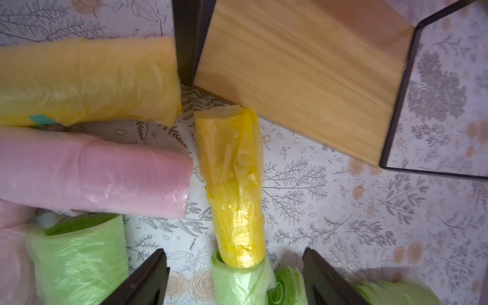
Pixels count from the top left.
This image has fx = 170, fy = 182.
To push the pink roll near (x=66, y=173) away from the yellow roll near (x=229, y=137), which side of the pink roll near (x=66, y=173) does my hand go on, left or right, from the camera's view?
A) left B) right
B
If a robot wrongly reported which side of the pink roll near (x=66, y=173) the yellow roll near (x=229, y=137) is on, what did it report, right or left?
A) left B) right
A
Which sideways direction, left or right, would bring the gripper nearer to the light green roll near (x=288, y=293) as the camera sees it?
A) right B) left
A
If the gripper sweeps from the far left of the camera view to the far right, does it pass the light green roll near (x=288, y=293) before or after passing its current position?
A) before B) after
B
